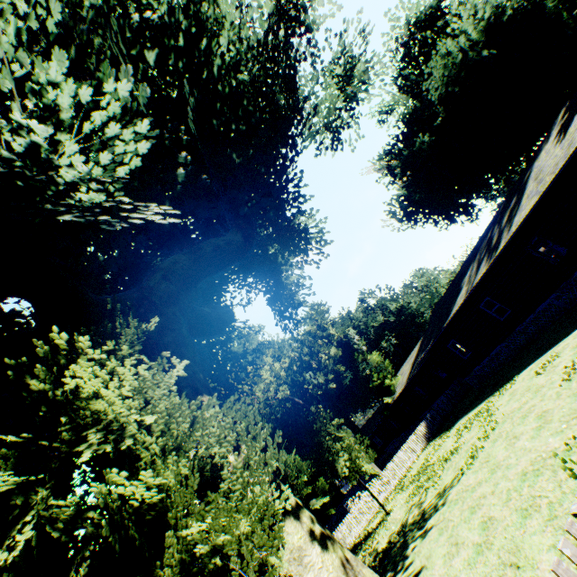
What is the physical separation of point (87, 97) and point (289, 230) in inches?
620

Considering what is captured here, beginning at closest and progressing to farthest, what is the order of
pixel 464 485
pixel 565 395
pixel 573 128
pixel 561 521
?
pixel 561 521 → pixel 565 395 → pixel 464 485 → pixel 573 128

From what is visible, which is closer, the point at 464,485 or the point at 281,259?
the point at 464,485

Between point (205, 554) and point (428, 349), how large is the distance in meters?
23.7

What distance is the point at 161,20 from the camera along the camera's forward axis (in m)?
15.9

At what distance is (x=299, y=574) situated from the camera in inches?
247

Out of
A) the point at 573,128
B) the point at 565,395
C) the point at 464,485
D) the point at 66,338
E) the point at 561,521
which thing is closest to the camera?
the point at 66,338

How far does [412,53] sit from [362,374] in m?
40.2

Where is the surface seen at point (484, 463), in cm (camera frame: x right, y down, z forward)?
(672, 601, 989)

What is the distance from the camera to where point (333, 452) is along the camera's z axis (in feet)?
55.6

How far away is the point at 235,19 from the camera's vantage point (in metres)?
19.7

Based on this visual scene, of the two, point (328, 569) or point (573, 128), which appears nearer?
point (328, 569)

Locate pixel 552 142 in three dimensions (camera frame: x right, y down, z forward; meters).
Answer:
(14.37, -7.93, 15.72)

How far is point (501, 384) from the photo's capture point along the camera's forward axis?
1684 centimetres

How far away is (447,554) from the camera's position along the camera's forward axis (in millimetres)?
7398

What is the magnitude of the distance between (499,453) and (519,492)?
3220 millimetres

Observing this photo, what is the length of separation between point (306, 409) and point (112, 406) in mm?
39914

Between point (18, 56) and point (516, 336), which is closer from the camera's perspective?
point (18, 56)

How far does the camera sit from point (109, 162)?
7082 mm

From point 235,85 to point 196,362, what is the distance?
15448 millimetres

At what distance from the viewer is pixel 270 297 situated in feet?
84.7

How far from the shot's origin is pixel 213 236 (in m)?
24.2

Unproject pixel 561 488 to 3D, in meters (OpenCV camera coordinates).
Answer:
(5.27, 3.86, 5.57)
